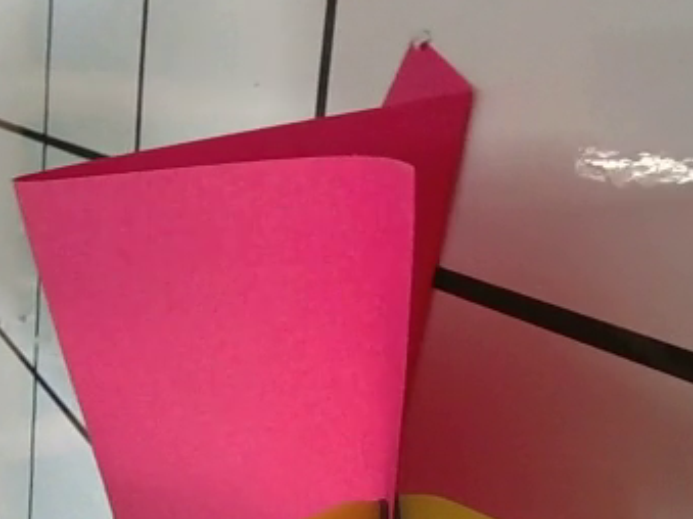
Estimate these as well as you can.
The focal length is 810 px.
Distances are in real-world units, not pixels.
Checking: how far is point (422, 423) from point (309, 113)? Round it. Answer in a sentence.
The distance separating point (422, 423) and point (309, 113) is roughly 3 in.
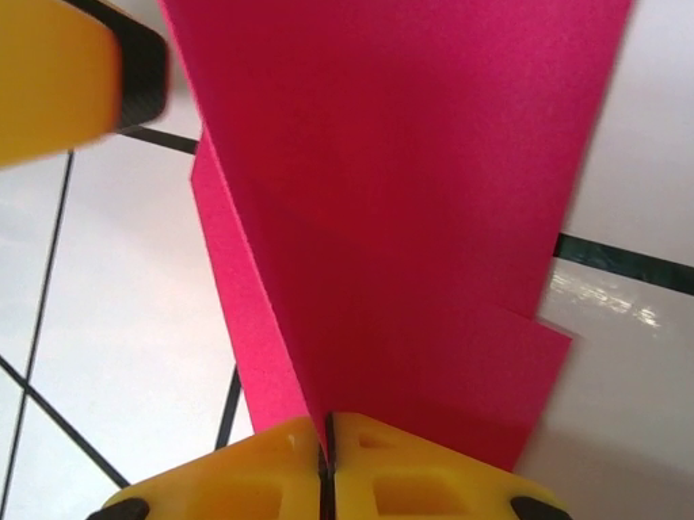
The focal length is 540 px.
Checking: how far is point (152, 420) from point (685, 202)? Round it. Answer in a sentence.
The distance separating point (152, 420) and point (685, 202) is roughly 5 in.
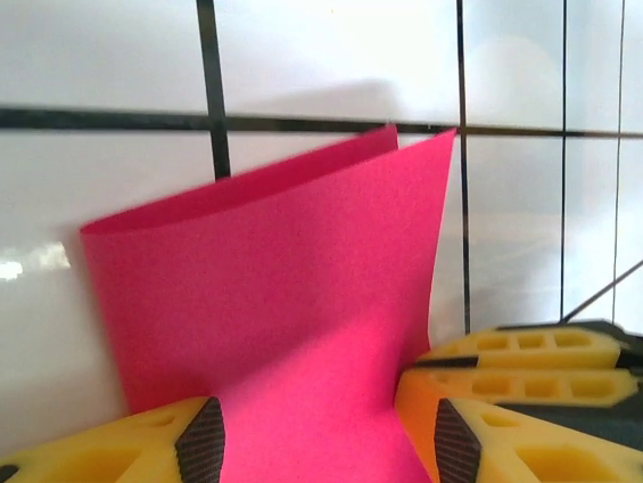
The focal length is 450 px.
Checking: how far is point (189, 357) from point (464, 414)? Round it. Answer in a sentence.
The distance separating point (189, 357) and point (464, 414) is roughly 2 in.
